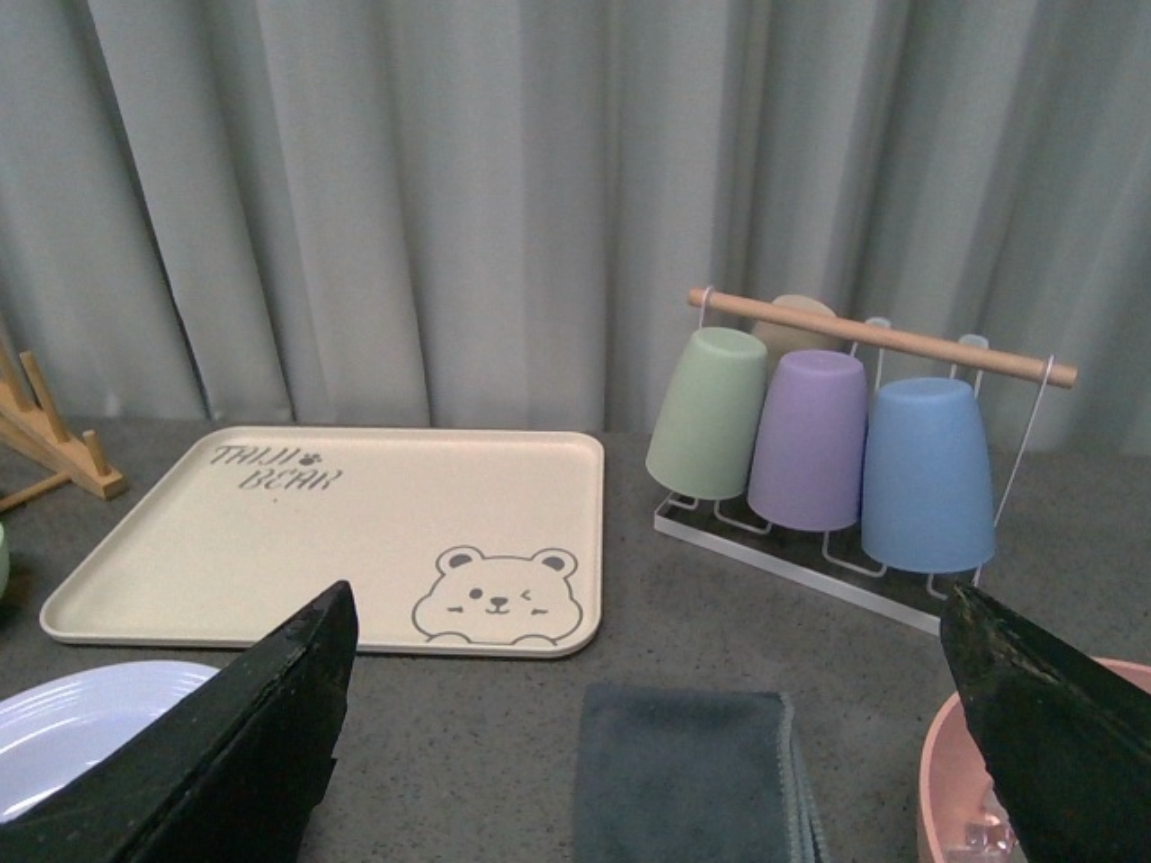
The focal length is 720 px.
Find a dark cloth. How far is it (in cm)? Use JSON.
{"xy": [695, 784], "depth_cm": 37.1}
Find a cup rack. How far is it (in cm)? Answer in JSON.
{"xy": [864, 329], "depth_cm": 48.6}
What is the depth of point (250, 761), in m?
0.073
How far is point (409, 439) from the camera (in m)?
0.700
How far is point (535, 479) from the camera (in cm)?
64.2
